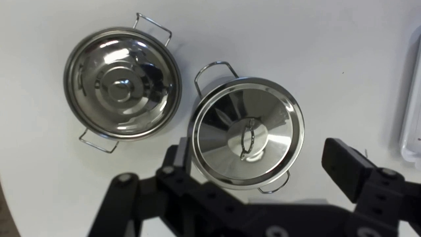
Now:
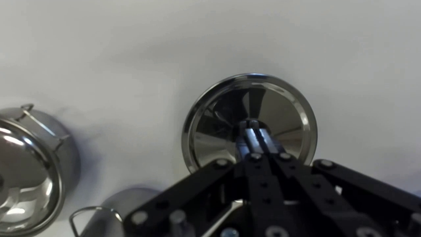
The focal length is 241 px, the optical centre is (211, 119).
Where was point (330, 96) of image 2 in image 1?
out of view
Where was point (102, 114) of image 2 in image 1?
[183, 25]
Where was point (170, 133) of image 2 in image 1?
[239, 25]
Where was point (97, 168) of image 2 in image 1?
[189, 75]
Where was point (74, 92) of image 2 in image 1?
[157, 13]
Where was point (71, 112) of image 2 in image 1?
[159, 31]
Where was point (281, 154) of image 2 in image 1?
on the gripper
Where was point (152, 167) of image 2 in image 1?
[232, 59]
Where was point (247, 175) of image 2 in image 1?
on the gripper
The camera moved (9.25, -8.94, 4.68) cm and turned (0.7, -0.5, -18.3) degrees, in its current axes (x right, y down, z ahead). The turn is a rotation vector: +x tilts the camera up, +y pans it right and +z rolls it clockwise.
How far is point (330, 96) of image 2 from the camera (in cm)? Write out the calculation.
Same point in image 1: out of view, so can't triangulate
Estimated depth ≈ 18.9 cm
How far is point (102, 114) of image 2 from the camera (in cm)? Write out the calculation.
Same point in image 1: (183, 25)
Lens distortion: small
Without the rotation = (183, 25) rotated by (-0.7, 0.5, 18.3) degrees = (216, 25)
Parallax in x = 216 - 102 = 114 px
Pixels from centre = 216 - 211 = 5 px
Depth = (focal length × move right - pixels from centre × move ahead) / parallax = (241 × 9.25 - 5 × 4.68) / 114 = (2229.25 - 23.4) / 114 = 2205.85 / 114 = 19.3 cm
